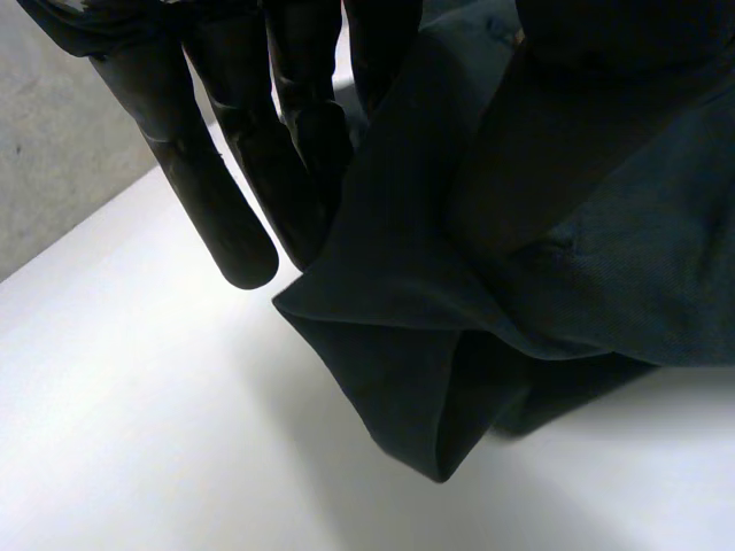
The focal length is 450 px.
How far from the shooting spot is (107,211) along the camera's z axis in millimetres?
551

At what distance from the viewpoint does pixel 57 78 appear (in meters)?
0.503

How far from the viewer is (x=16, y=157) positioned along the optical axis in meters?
0.503

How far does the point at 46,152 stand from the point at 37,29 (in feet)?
0.419

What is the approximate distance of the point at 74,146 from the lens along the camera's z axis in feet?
1.743

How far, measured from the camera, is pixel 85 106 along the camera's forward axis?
0.526 m

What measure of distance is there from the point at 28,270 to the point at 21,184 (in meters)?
0.099

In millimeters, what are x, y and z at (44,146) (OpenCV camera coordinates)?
(-374, -154, 515)

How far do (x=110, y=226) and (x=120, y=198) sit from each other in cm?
6.2

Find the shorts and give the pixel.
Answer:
(550,277)

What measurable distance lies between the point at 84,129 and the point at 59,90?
0.150 feet

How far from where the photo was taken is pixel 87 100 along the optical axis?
0.526 metres

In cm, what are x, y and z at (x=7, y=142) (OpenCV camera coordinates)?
(-40.0, -15.1, 49.5)

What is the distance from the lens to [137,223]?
0.501 m

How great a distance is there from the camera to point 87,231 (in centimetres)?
53.3
